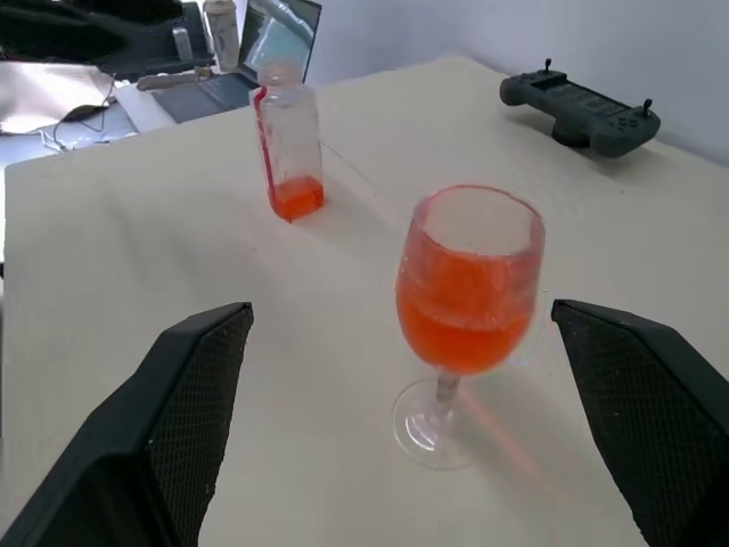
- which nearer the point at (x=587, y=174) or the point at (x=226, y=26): point at (x=587, y=174)
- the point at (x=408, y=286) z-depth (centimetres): 21.0
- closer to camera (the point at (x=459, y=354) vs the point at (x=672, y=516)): point at (x=672, y=516)
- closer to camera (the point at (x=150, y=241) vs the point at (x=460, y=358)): point at (x=460, y=358)
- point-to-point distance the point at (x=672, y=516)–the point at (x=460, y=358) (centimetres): 14.3
